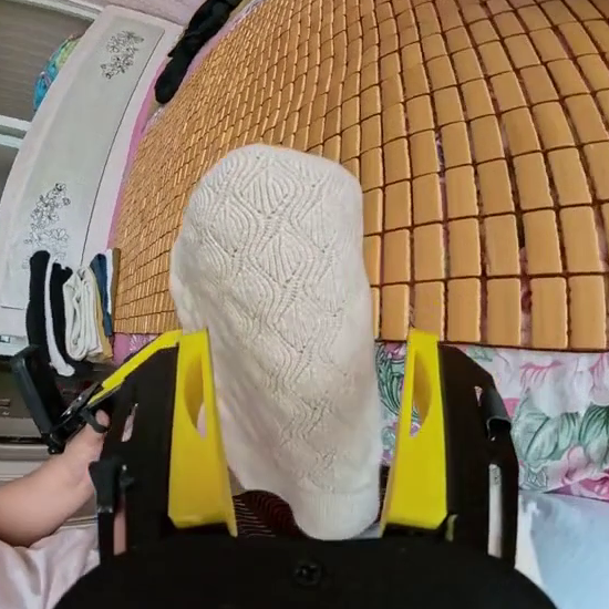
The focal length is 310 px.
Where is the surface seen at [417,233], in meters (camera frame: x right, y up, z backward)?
(0.083, 0.053, -0.218)

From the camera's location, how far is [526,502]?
134 mm

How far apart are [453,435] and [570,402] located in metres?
0.128

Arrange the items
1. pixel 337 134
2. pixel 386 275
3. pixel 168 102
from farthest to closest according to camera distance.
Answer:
pixel 168 102 > pixel 337 134 > pixel 386 275

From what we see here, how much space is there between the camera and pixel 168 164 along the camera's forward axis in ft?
2.375

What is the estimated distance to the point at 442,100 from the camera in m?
0.214

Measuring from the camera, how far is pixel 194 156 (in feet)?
1.956

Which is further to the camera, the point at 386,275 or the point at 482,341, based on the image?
the point at 386,275

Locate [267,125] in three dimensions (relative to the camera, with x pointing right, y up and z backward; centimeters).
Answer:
(-5.3, 25.5, -40.5)

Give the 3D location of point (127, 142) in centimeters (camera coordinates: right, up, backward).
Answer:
(-88.6, 83.4, -132.1)

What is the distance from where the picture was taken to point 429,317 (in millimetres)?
203

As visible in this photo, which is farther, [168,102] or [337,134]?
[168,102]

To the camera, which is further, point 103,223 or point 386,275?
point 103,223

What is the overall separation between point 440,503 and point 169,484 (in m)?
0.062

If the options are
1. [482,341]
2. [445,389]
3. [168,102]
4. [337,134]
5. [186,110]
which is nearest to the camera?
[445,389]

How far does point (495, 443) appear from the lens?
6.8cm

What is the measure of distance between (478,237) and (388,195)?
0.279 ft

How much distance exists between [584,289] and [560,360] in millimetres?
42

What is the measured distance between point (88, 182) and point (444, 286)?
62.80 inches

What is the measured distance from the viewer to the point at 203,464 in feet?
0.214

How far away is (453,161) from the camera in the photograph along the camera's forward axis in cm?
20.3

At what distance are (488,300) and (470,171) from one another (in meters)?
0.094

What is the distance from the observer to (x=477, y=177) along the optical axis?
19.0cm
